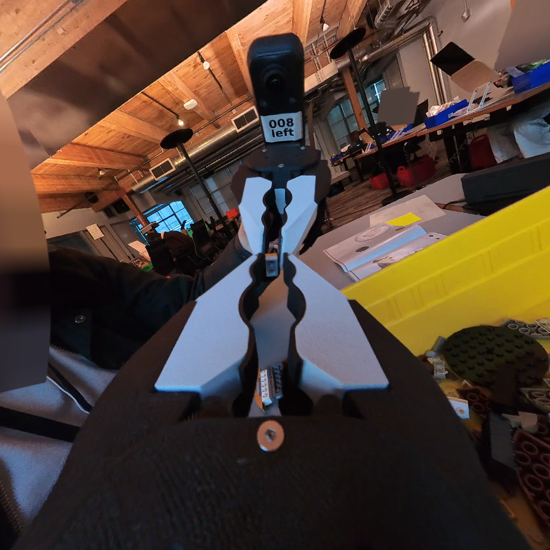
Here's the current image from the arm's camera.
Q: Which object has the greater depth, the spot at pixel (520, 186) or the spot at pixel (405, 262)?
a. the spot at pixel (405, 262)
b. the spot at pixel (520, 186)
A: b
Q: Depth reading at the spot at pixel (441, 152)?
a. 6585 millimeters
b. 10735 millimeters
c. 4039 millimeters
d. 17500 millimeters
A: c
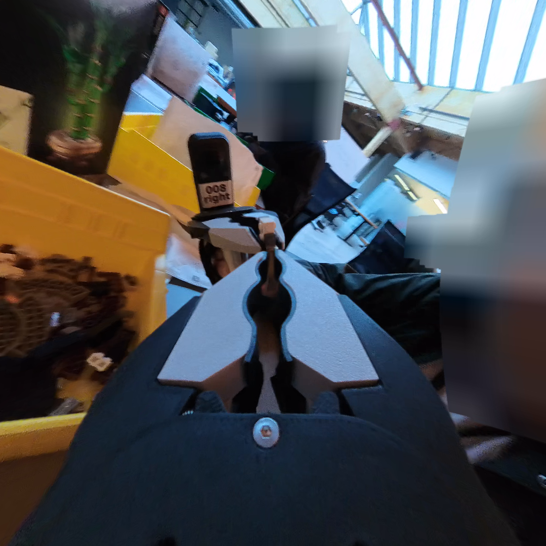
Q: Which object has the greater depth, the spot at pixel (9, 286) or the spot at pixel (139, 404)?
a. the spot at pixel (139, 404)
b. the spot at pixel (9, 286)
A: b
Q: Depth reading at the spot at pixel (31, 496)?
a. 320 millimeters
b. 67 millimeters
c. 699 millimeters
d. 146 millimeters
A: d
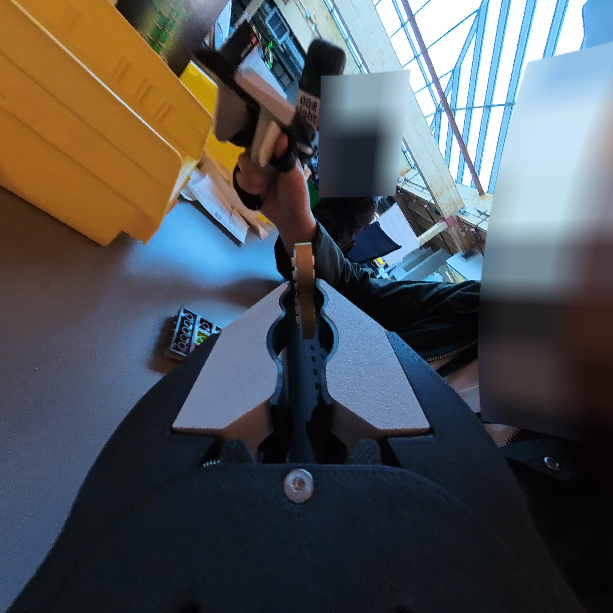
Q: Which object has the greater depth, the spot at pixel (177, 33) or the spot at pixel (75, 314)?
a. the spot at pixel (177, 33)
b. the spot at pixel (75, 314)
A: a
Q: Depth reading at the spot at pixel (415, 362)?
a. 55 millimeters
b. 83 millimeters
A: b
